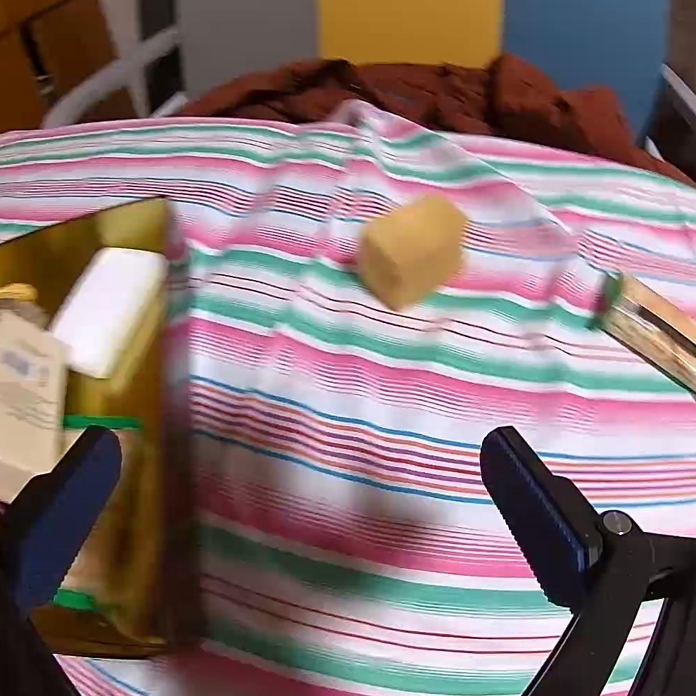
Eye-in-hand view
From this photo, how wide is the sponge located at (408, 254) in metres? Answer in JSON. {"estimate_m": 0.074}
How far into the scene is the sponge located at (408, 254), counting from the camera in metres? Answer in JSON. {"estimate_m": 0.234}
